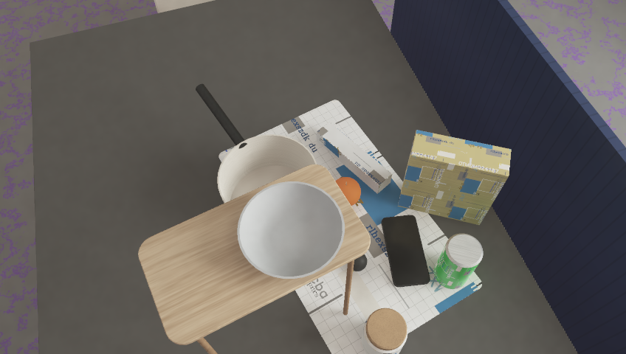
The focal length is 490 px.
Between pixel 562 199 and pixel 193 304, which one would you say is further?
pixel 562 199

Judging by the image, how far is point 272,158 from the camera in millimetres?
1095

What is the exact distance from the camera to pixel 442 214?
1.04m

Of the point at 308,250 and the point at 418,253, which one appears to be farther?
the point at 418,253

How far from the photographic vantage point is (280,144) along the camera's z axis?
1049mm

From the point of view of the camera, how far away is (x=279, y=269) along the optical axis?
2.115ft

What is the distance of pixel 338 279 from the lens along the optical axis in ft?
3.22

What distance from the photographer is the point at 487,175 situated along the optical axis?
2.897 ft

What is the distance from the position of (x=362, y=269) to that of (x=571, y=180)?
48.0cm

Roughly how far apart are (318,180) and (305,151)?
0.956 ft

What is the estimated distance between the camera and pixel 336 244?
64.8 cm

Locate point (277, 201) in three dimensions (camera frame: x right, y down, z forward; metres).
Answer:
(-0.050, 0.035, 0.696)

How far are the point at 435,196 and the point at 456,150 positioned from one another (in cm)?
12.7

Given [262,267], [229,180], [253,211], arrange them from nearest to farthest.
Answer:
[262,267], [253,211], [229,180]

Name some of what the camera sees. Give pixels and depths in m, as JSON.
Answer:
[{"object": "box", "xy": [353, 157], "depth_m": 1.086}, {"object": "can", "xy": [458, 260], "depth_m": 0.867}, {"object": "jar", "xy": [384, 332], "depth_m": 0.831}, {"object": "bowl", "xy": [291, 230], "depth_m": 0.684}]

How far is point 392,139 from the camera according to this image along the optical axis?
1158 millimetres

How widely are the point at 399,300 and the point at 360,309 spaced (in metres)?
0.08

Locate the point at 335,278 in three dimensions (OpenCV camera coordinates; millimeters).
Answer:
(45, 201, 982)
